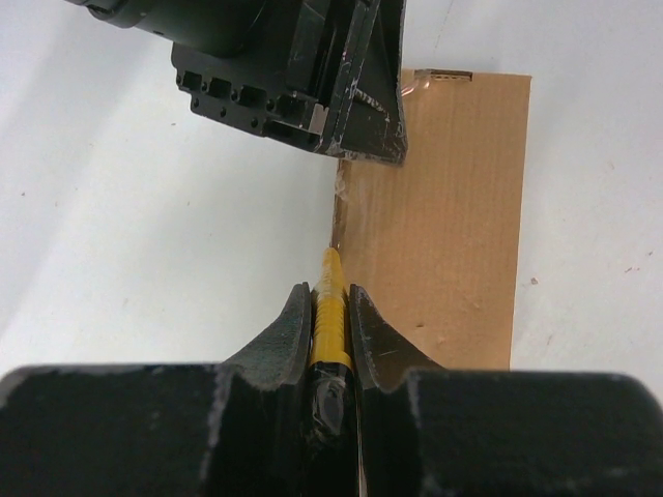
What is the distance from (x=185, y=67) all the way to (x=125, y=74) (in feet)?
0.523

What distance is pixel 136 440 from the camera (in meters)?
0.032

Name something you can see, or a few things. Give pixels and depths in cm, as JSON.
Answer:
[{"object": "utility knife", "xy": [329, 271], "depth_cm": 15.3}, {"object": "box", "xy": [445, 207], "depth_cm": 21.1}]

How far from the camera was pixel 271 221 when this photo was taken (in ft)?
0.884

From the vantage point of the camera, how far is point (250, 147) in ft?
0.897

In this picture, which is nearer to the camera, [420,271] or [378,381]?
[378,381]

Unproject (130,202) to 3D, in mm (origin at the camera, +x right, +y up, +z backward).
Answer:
(-138, 30, -280)

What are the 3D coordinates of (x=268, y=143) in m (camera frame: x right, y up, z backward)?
(-0.042, 0.068, -0.272)

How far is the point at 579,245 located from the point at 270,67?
0.710 feet

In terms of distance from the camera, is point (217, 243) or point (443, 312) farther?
point (217, 243)

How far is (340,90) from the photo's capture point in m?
0.135

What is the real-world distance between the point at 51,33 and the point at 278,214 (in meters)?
0.215

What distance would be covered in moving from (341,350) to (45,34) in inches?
13.33

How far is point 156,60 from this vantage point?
0.934 ft

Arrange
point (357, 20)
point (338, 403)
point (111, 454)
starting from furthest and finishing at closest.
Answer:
point (357, 20)
point (338, 403)
point (111, 454)

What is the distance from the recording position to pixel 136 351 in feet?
0.894

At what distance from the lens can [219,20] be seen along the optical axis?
0.123m

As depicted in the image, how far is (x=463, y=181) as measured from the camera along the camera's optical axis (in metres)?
0.211
